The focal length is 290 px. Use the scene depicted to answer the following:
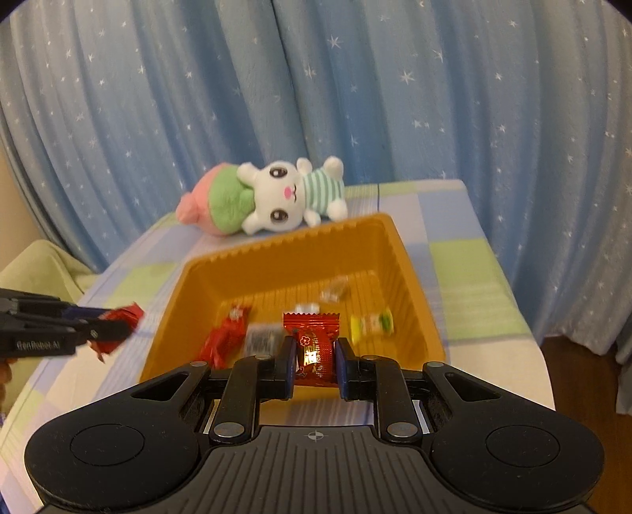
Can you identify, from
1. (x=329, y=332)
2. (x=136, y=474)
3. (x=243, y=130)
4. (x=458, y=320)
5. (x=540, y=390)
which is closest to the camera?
(x=136, y=474)

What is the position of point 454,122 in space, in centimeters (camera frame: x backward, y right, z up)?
(-50.4, 28.8, 30.9)

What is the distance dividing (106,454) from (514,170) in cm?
81.6

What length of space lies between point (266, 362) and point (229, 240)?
48.7 centimetres

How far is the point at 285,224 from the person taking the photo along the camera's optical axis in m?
0.498

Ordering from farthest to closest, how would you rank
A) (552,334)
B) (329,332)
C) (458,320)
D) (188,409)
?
1. (552,334)
2. (458,320)
3. (329,332)
4. (188,409)

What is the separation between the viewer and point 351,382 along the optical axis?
0.299 ft

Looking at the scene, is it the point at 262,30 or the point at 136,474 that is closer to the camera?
the point at 136,474

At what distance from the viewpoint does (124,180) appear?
82.9 cm

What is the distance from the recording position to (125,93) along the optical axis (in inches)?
24.09

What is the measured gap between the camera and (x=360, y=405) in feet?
0.807

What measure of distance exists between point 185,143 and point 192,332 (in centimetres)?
60.8

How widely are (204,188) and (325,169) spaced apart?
0.719ft

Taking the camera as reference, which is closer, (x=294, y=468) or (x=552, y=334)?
(x=294, y=468)

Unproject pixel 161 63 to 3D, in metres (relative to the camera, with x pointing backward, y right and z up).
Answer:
(-0.551, -0.399, 0.548)

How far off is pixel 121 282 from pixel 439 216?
0.634 m

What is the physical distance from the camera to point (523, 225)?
664 millimetres

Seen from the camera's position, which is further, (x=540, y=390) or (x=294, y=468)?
(x=540, y=390)

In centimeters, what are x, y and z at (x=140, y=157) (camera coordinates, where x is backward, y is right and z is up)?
(-75.6, -54.3, 36.0)

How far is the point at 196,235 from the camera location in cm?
61.3

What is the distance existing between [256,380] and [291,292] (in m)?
0.301

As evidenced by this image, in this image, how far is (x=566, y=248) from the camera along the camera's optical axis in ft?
1.787

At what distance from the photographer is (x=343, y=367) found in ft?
0.339
